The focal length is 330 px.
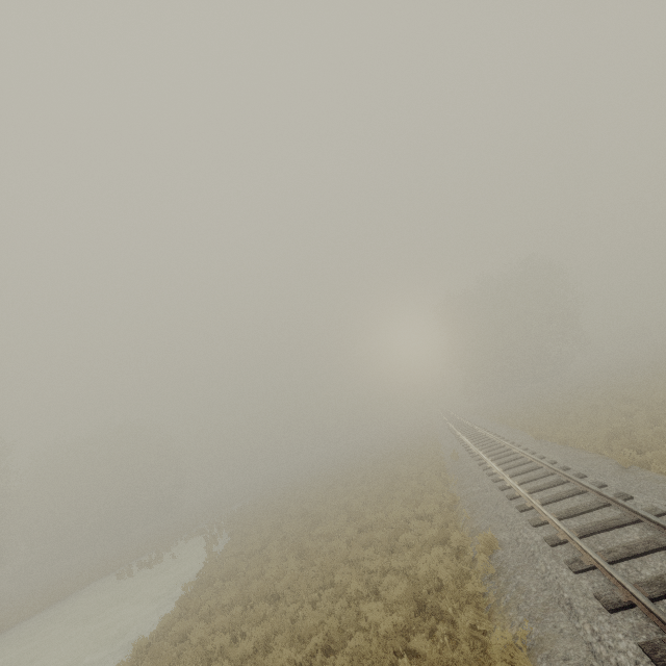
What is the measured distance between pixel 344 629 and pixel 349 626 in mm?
166

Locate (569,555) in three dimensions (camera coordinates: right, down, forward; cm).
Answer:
(501, 470, 705)

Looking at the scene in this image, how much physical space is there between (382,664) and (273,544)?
13.2m

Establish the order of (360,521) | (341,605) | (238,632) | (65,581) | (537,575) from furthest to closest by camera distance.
1. (65,581)
2. (360,521)
3. (238,632)
4. (341,605)
5. (537,575)

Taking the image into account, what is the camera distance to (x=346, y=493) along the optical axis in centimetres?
2322

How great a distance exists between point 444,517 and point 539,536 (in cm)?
526

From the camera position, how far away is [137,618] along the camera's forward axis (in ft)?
53.7

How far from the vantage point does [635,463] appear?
11484 mm

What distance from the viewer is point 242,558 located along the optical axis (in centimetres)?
1820

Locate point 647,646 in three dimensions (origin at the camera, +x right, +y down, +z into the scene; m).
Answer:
(4.18, 4.17, 4.43)

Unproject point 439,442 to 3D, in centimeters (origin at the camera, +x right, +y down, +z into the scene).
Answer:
(1006, 1035, 3141)

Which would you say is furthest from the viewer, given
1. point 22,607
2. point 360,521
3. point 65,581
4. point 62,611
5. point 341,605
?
point 65,581

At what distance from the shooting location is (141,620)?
15.8 metres

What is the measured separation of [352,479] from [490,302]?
102ft

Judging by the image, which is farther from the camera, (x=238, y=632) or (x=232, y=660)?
(x=238, y=632)

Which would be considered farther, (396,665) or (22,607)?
(22,607)

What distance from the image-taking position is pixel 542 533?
831 centimetres

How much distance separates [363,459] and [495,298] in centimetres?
2862

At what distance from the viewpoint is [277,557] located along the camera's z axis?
15.5m

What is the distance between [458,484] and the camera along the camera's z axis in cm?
1576

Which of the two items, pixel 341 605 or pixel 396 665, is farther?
pixel 341 605
